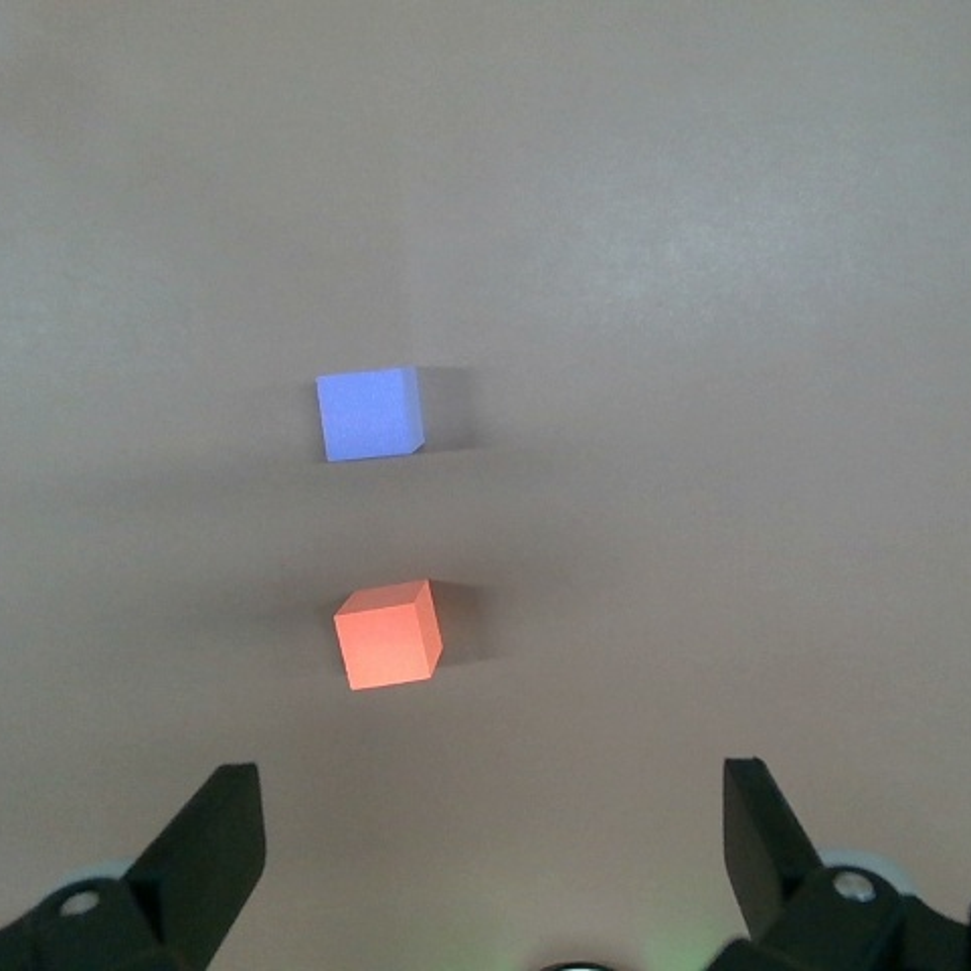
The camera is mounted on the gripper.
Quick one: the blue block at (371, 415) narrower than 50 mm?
Nope.

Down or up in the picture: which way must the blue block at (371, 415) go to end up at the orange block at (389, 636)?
Down.

